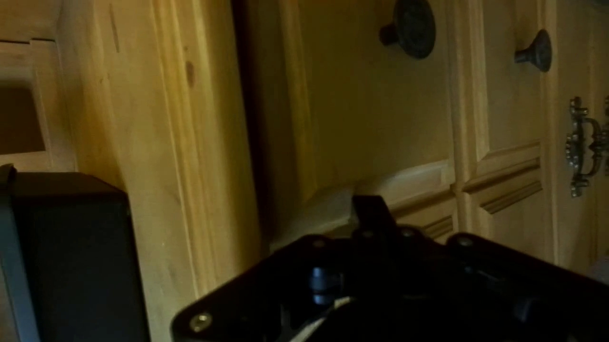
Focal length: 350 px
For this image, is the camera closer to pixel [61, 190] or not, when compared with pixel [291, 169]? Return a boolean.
False
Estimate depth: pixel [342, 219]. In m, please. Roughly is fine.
0.16 meters
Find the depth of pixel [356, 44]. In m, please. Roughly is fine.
0.16 meters
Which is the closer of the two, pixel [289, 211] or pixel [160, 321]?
Pixel [289, 211]
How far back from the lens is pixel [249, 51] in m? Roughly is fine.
0.13 meters
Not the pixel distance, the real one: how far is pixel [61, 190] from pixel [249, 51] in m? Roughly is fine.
0.12 meters
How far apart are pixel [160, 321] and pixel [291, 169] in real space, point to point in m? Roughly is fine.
0.10 meters
